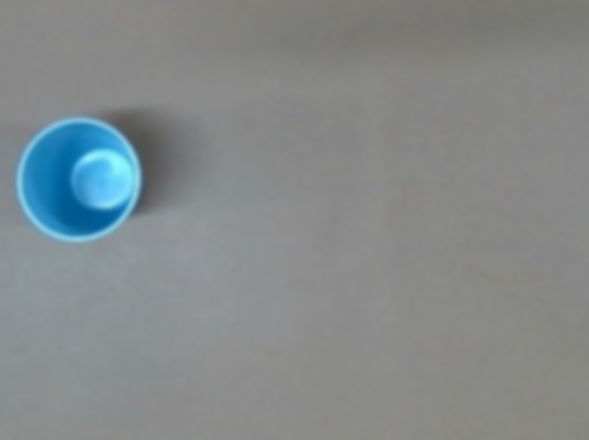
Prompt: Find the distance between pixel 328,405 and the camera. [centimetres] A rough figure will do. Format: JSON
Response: {"value_cm": 67}

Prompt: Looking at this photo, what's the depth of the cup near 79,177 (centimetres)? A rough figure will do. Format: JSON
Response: {"value_cm": 63}

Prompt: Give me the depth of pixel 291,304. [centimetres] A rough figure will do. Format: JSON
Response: {"value_cm": 66}

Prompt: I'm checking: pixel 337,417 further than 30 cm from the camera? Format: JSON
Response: {"value": true}

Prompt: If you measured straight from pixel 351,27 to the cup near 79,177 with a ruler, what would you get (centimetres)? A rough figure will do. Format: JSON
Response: {"value_cm": 24}

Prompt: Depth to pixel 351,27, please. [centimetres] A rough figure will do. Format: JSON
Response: {"value_cm": 66}

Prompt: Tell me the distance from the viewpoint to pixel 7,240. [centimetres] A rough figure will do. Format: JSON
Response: {"value_cm": 64}

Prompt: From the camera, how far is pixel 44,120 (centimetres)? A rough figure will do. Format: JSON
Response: {"value_cm": 64}

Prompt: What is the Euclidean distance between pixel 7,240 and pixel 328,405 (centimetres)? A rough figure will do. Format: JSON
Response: {"value_cm": 27}

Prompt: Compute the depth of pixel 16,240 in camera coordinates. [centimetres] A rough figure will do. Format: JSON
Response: {"value_cm": 64}

